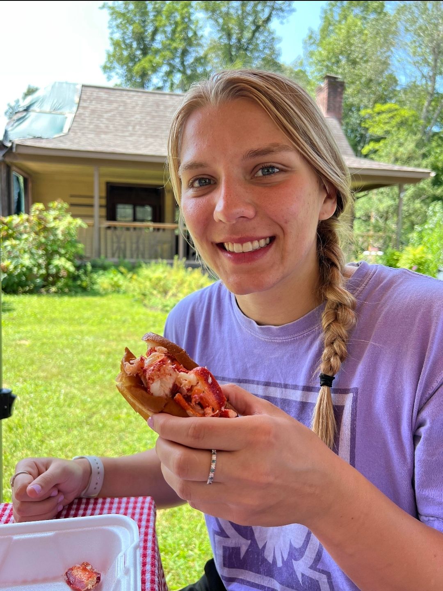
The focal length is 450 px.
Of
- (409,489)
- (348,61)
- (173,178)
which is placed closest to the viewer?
(409,489)

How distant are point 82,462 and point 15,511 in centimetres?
22

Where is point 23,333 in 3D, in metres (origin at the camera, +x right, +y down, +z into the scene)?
(-3.05, 0.58, 6.89)

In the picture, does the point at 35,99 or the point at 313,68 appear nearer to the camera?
the point at 35,99

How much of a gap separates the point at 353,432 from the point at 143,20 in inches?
1374

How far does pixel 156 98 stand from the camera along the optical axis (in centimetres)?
1499

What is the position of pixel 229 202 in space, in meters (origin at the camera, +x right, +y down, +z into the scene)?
(0.02, -0.26, 1.27)

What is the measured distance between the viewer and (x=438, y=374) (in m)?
1.12

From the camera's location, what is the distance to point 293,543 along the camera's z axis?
1.27 metres

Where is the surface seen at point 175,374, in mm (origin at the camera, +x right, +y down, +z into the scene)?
(-103, 178, 1011)

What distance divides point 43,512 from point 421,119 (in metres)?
24.5

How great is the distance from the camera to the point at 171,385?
3.25 feet

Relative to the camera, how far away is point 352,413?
4.06 feet

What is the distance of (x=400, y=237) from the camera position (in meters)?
15.5

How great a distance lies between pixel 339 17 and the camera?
28891 mm

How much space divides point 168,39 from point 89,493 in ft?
108

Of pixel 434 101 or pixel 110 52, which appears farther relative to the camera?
pixel 110 52

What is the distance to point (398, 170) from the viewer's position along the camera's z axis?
12820mm

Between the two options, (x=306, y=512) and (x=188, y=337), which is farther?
(x=188, y=337)

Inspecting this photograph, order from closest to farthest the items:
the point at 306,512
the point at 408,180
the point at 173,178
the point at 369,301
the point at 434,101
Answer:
the point at 306,512
the point at 369,301
the point at 173,178
the point at 408,180
the point at 434,101

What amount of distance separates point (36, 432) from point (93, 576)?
3.69 m

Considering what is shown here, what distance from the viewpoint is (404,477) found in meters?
1.17

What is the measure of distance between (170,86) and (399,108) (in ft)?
48.1
